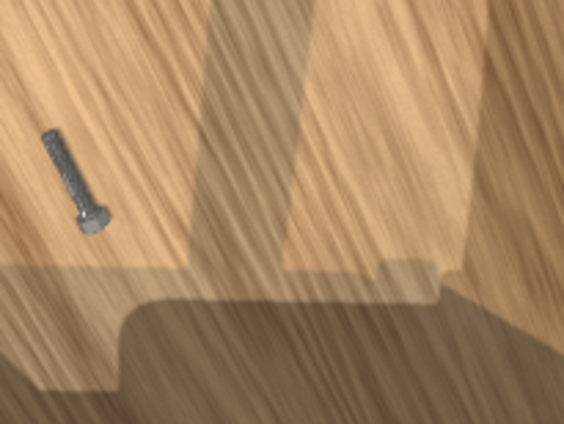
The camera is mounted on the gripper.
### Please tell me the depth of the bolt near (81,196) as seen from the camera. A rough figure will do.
7 in

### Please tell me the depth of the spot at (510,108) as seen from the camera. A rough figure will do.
8 in

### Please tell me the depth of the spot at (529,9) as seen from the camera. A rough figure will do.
7 in

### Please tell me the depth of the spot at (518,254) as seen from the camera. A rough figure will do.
8 in

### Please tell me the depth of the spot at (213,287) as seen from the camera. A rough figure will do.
8 in

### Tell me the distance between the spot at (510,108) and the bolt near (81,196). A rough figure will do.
3 in

